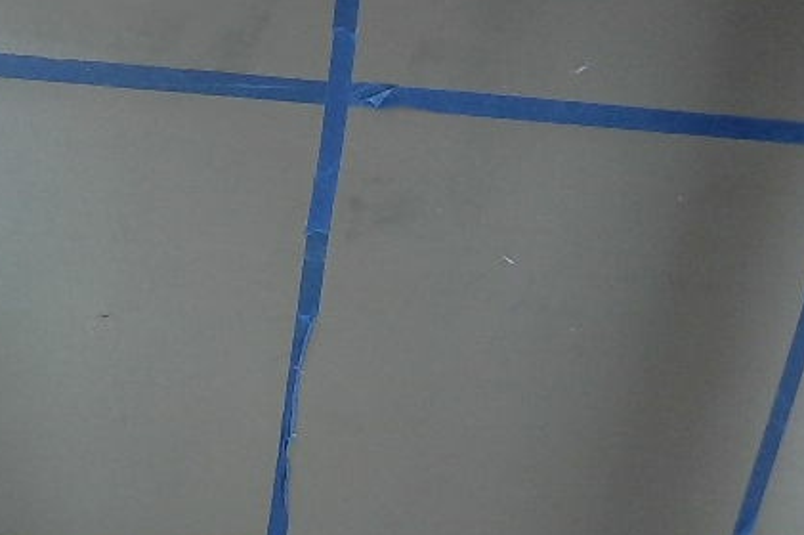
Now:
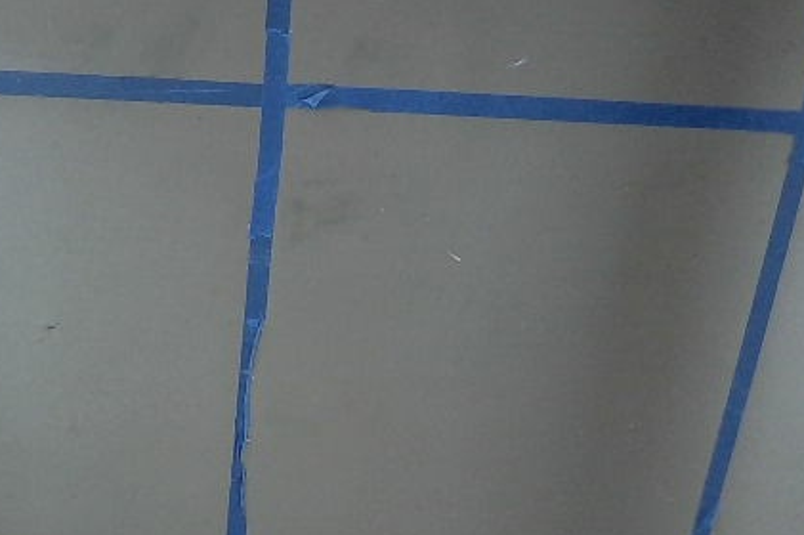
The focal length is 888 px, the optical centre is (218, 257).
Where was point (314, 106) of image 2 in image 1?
[376, 105]
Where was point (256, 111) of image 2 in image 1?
[319, 108]
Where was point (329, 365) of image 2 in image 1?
[378, 364]
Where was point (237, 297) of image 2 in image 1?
[291, 292]
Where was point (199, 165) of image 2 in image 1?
[260, 160]
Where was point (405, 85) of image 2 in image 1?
[468, 87]
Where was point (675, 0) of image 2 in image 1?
[737, 13]
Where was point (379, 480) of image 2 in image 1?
[422, 480]
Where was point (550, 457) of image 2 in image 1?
[593, 463]
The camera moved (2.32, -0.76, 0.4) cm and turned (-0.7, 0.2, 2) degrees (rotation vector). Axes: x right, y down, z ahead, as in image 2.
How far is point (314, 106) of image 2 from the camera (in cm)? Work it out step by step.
In image 1: (376, 105)
Lens distortion: small
Without the rotation = (376, 105) rotated by (0.7, -0.2, -2) degrees = (368, 89)
Shift in x = 368 - 314 = 54 px
Pixels from centre = 368 - 218 = 150 px
Depth = (focal length * move right - pixels from centre * move ahead) / shift = (888 * 2.32 - 150 * 0.4) / 54 = (2060.16 - 60) / 54 = 2000.16 / 54 = 37.0 cm
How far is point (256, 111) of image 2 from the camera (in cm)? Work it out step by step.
In image 1: (319, 108)
Lens distortion: small
Without the rotation = (319, 108) rotated by (0.7, -0.2, -2) degrees = (311, 93)
Shift in x = 311 - 256 = 55 px
Pixels from centre = 311 - 218 = 93 px
Depth = (focal length * move right - pixels from centre * move ahead) / shift = (888 * 2.32 - 93 * 0.4) / 55 = (2060.16 - 37.2) / 55 = 2022.96 / 55 = 36.8 cm
